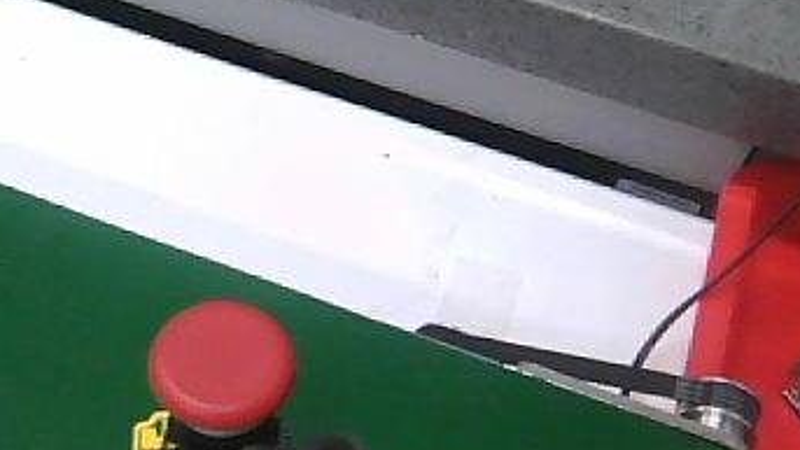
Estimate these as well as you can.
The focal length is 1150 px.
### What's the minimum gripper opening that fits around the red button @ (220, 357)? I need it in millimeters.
My estimate is 38 mm.

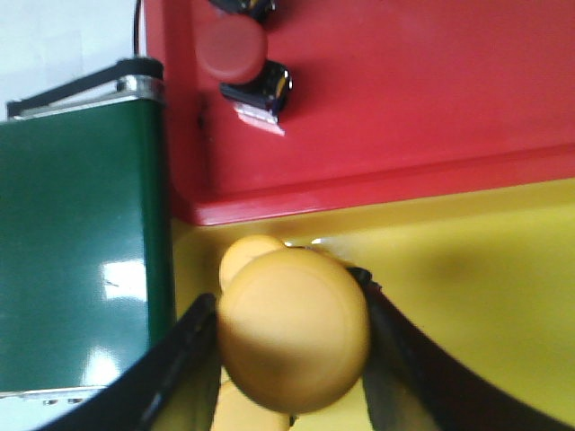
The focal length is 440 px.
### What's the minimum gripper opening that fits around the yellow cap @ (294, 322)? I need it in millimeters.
My estimate is 34 mm.

